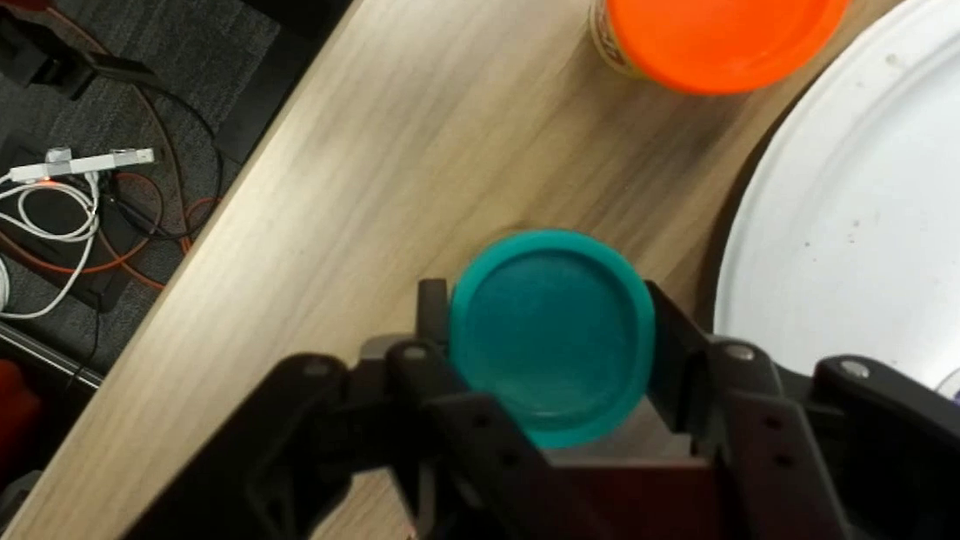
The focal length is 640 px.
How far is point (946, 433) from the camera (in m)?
0.100
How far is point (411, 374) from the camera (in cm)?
11.6
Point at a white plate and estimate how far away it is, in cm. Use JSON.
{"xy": [850, 254], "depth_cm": 19.9}
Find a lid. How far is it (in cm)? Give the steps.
Position in the image: (552, 312)
Edges: (477, 258), (636, 402)
Span in pixels = √((636 − 477)² + (402 − 258)²) = 215 px
True span ≈ 5.0 cm
Depth = focal length × true span ÷ span in pixels = 640 × 5.0 ÷ 215 = 14.9 cm
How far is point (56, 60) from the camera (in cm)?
33.8
